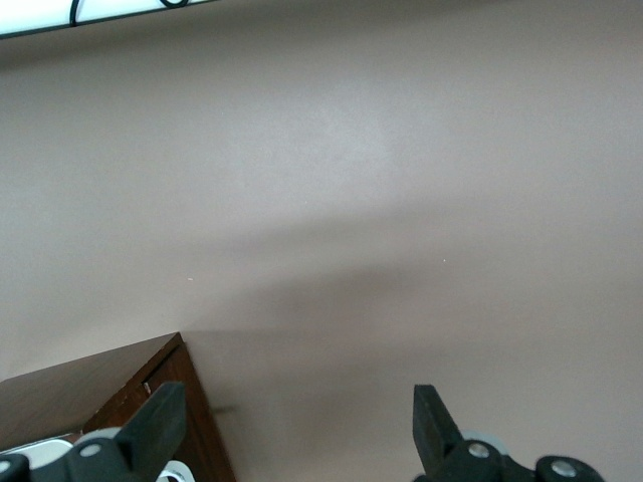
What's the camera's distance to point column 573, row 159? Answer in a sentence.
Relative to the camera, point column 573, row 159 sits at a depth of 480 mm.
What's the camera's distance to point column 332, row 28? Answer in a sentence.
Relative to the camera, point column 332, row 28 sits at a depth of 459 mm.
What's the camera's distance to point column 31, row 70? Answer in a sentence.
Relative to the camera, point column 31, row 70 sits at a depth of 474 mm.
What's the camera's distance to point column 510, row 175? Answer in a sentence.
Relative to the camera, point column 510, row 175 sits at a depth of 485 mm.
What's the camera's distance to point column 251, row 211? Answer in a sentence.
Relative to the camera, point column 251, row 211 sits at a depth of 499 mm.
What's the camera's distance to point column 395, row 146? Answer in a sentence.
Relative to the camera, point column 395, row 146 sits at a depth of 481 mm.
